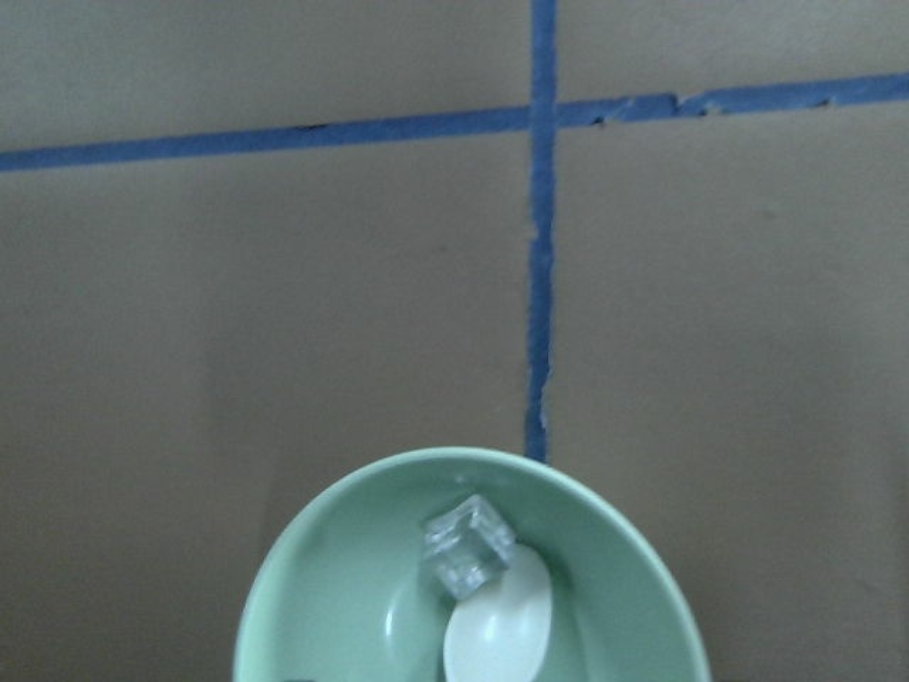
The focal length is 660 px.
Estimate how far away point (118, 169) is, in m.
0.285
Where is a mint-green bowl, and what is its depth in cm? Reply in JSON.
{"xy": [345, 607], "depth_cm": 22.2}
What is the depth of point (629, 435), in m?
0.230
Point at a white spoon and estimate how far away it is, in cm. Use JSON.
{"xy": [497, 635], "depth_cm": 22.1}
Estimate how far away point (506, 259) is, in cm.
24.5
